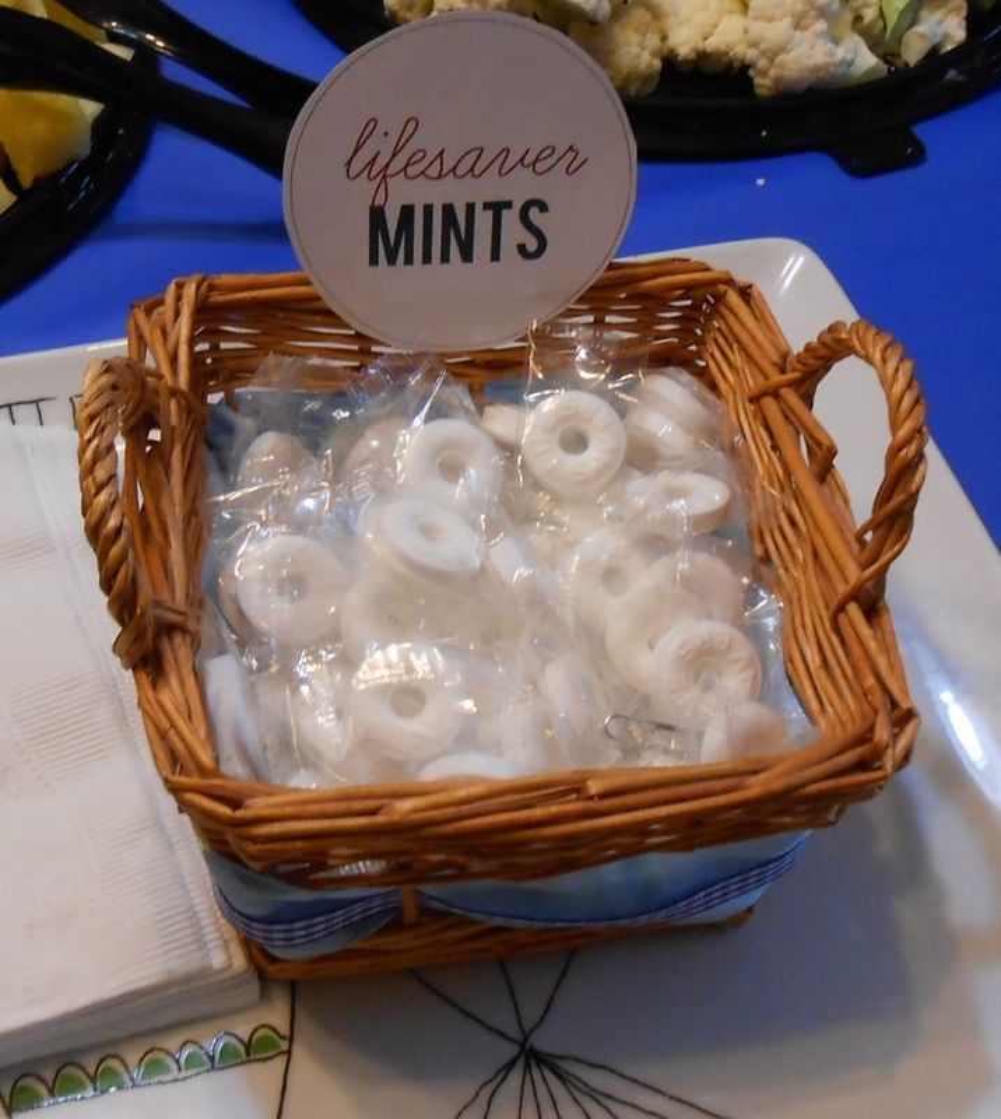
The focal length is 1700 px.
Estimate the camera's range to the surface at (87, 758).
A: 31.6 inches
B: 21.5 inches
C: 14.6 inches

C

Depth estimate for the surface at (41, 479), please.
A: 16.3 inches
B: 52.8 inches
C: 95.1 inches
D: 29.3 inches

A

Range to the plaid ribbon trim at (392, 902)?
A: 23.5 inches
B: 6.8 inches
C: 43.7 inches
D: 12.6 inches

D

Distance, the white ring mint candy at (232, 719) to the cardstock circle tag at (460, 181)?
A: 4.8 inches
B: 7.6 inches

A

In this picture, how far from the camera is the cardstock circle tag?
A: 14.1 inches
B: 28.8 inches
C: 20.1 inches
D: 41.2 inches

A

How far is the surface at (87, 758) away from the plaid ribbon trim at (392, 902)?
A: 5.0 inches
B: 3.5 inches

B

Find the distance between the blue fabric basket liner at (512, 902) and the surface at (41, 479).
A: 12.9 inches
B: 6.7 inches

B

